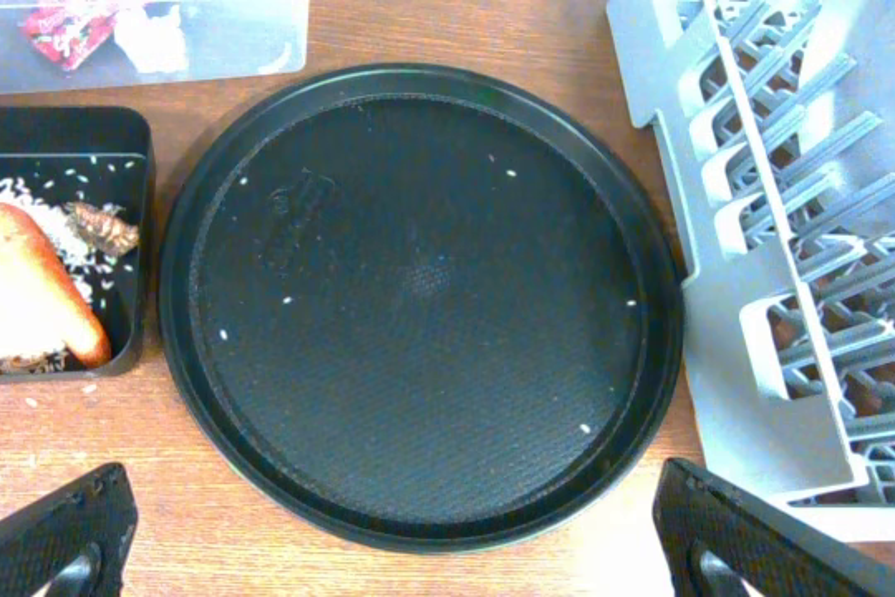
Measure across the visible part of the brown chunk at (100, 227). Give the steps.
Physical size ≈ 2.7 cm
Opposite edges: (89, 244), (111, 211)
Apparent size = √((111 - 89)² + (244 - 211)²) = 40 px
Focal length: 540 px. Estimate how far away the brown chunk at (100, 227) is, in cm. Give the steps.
Distance = focal length × physical size / apparent size = 540 × 2.7 / 40 = 36.5 cm
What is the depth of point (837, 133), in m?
0.39
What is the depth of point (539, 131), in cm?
44.3
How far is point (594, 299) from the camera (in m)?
0.40
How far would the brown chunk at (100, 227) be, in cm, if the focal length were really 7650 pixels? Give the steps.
Distance = focal length × physical size / apparent size = 7650 × 2.7 / 40 = 516.4 cm
